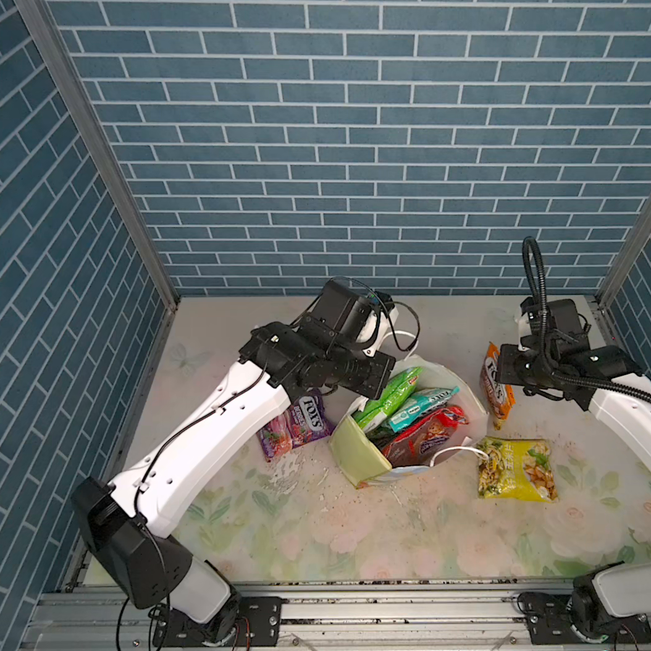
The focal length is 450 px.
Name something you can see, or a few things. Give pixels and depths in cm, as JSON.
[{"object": "aluminium base rail", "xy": [455, 643], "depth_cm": 74.6}]
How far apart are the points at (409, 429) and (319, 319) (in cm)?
30.5
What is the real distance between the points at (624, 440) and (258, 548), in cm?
64.3
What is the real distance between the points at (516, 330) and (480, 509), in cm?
49.7
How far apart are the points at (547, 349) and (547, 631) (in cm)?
48.5
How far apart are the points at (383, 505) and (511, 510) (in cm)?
24.5
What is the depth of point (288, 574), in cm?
80.5
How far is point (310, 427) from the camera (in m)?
0.954
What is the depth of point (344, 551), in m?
0.828
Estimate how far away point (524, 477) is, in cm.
88.7
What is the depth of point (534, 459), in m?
0.917
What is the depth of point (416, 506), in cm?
88.4
